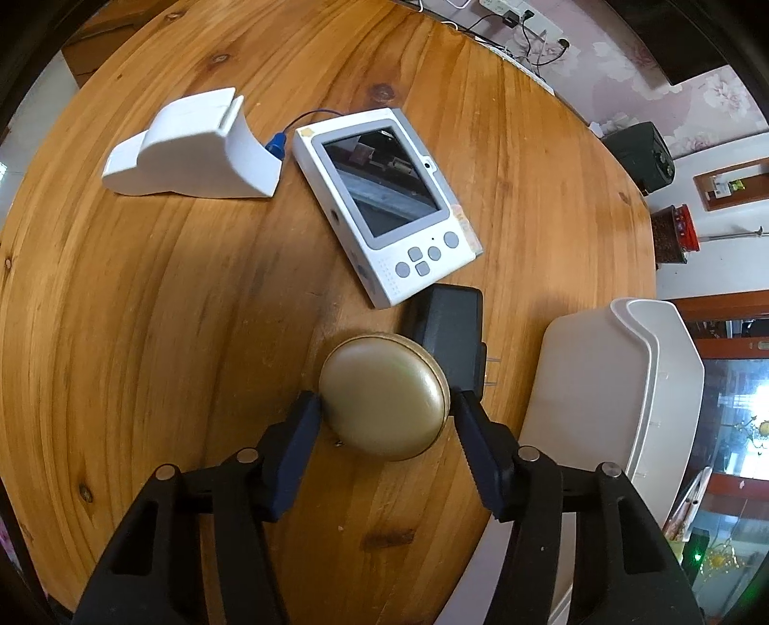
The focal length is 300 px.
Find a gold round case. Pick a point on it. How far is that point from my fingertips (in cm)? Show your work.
Where the fingertips would meet: at (385, 398), depth ≈ 13.1 cm
Gold round case: at (384, 401), depth ≈ 10.4 cm
Forward = object depth − fingertip depth = 10.4 − 13.1 = -2.7 cm
Right of the fingertips ≈ 0.0 cm
Down from the fingertips ≈ -0.6 cm
Distance = √(forward² + right² + down²) = √((-2.7)² + 0.0² + (-0.6)²) = 2.8 cm
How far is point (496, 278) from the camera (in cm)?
16.5
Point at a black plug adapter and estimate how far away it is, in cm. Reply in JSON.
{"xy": [449, 327], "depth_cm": 12.6}
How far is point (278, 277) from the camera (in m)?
0.12
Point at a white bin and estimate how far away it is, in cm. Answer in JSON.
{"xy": [591, 384], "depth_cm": 12.3}
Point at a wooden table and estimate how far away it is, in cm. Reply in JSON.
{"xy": [143, 336], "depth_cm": 9.9}
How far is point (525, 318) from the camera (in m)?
0.17
